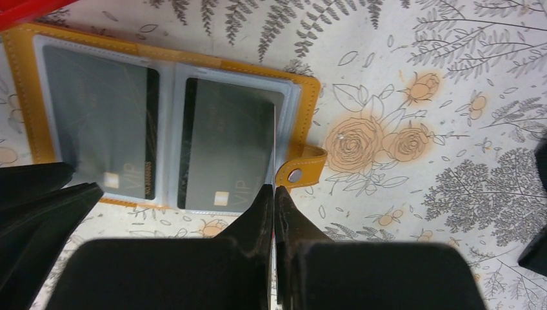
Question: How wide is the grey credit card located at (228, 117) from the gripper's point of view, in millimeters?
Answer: Approximately 53 millimeters.

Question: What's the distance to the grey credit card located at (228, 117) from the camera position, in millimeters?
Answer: Approximately 158 millimeters.

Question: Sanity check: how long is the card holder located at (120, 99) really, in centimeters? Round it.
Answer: Approximately 17 centimeters.

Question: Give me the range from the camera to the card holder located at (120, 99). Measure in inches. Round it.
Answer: Approximately 6 inches.

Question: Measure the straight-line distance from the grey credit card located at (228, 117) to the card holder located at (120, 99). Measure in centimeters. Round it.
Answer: Approximately 6 centimeters.

